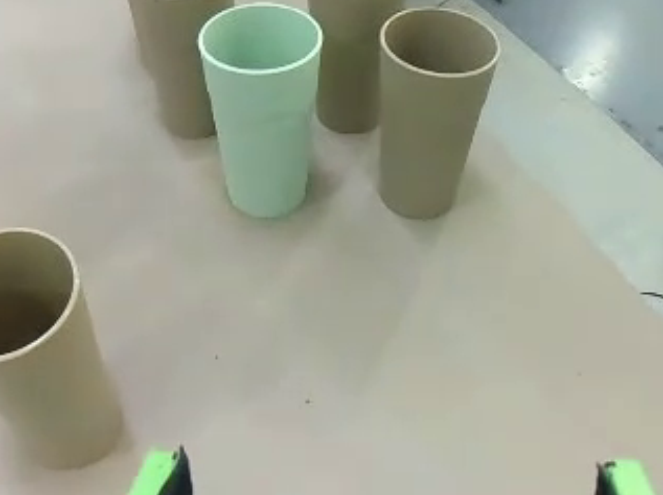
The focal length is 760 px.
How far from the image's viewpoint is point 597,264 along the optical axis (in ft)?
1.983

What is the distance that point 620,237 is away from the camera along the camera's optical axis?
1.869m

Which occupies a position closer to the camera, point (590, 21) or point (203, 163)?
point (203, 163)

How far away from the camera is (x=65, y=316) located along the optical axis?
364 millimetres

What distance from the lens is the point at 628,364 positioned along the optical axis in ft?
1.777

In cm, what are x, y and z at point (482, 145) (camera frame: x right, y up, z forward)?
(14.2, 9.6, 69.3)

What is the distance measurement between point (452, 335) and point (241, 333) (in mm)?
158

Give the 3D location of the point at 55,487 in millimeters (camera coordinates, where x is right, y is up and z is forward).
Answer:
(-188, -164, 470)

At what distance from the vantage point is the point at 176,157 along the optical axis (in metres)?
0.670

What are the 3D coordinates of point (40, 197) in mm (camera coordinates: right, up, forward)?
(-260, 44, 636)

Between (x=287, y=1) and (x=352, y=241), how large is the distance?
0.370 metres

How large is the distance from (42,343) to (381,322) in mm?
278

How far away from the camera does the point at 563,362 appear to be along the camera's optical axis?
543 millimetres

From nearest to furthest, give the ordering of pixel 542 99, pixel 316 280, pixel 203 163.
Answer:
pixel 316 280, pixel 203 163, pixel 542 99

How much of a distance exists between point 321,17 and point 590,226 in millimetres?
1461

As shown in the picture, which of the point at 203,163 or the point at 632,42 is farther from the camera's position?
the point at 632,42

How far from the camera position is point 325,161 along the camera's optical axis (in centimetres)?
67.0

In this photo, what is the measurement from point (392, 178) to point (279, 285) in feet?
0.416

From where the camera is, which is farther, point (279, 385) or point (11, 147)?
point (11, 147)

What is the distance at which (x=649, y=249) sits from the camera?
1842 mm

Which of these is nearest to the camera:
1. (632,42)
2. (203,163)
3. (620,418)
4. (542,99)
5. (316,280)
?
(620,418)

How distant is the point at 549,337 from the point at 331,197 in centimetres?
21.9

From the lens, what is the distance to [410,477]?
0.485 m
